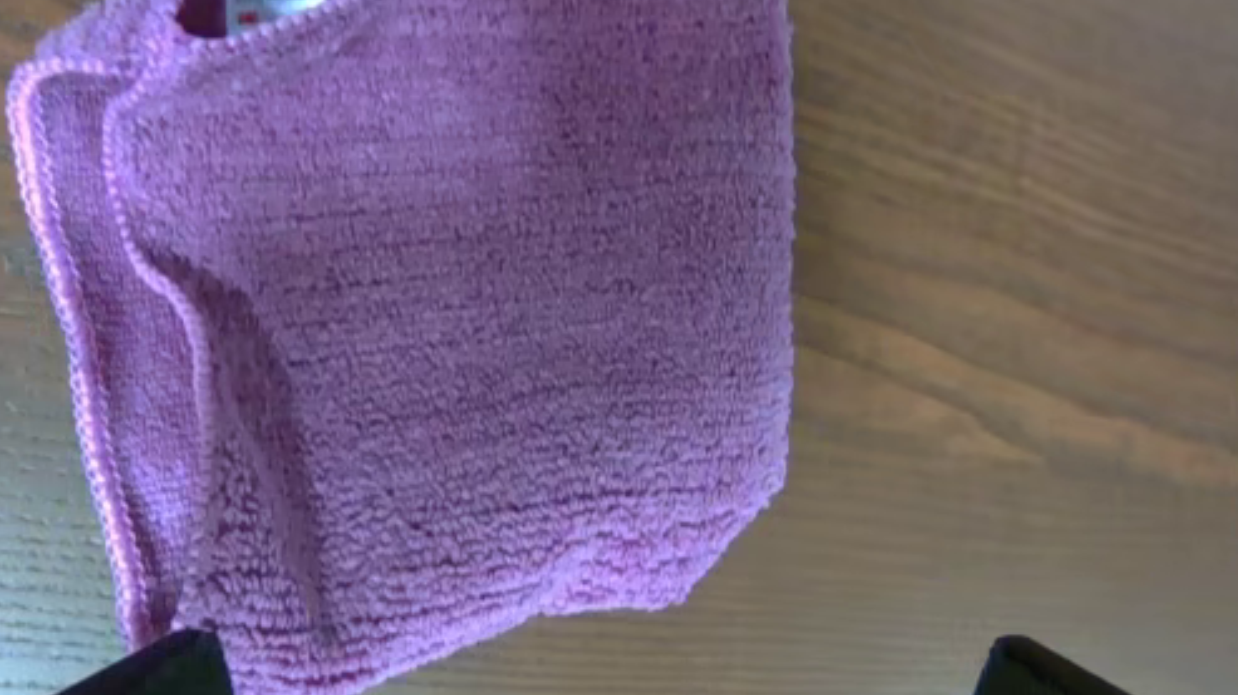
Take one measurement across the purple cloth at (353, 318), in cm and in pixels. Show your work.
True size ≈ 14.8 cm
Endpoints: (59, 318), (789, 318)
Apparent size = 789 - 59 = 730 px
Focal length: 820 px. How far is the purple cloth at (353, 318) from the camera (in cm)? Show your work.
Depth = focal length × true size / apparent size = 820 × 14.8 / 730 = 16.6 cm
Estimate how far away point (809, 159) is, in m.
0.228
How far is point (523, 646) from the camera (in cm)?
20.2
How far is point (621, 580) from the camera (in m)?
0.168
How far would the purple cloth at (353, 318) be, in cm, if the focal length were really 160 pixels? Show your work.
Depth = focal length × true size / apparent size = 160 × 14.8 / 730 = 3.2 cm
